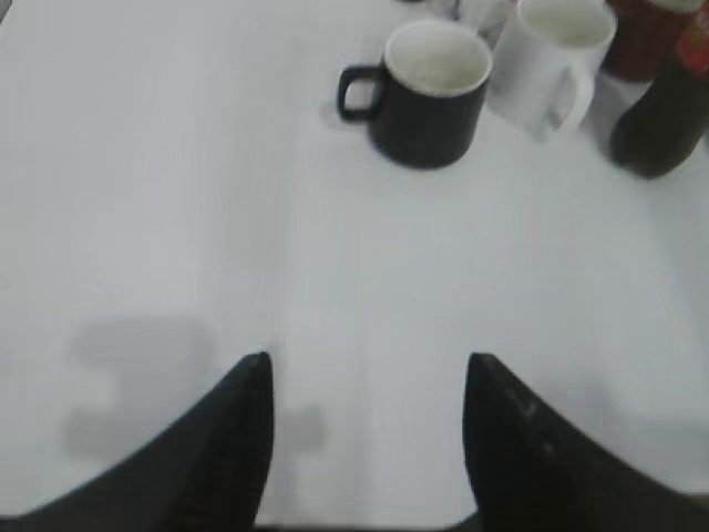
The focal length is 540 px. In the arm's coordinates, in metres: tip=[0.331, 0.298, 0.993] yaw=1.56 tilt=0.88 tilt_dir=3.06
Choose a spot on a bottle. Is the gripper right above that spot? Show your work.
Bottle: at (656, 135)
Spot straight below the gripper: (330, 497)
Error right in the picture ≈ 0.240 m
Error up in the picture ≈ 0.252 m
Picture right, in the arm's axes = (cos(yaw), sin(yaw)) = (cos(1.56), sin(1.56)) = (0.011, 1.000)
Picture up, in the arm's axes = (-sin(yaw), cos(yaw)) = (-1.000, 0.011)
Move = error right * picture right + error up * picture up = 0.240 * (0.011, 1.000) + 0.252 * (-1.000, 0.011) = (-0.249, 0.243) m
New position = tip + move = (0.331, 0.298) + (-0.249, 0.243) = (0.082, 0.541) m
Length of the move = sqrt((-0.249)^2 + 0.243^2) = 0.348 m
Lined up (within 0.02 m)? 0.348 >= 0.02, so no
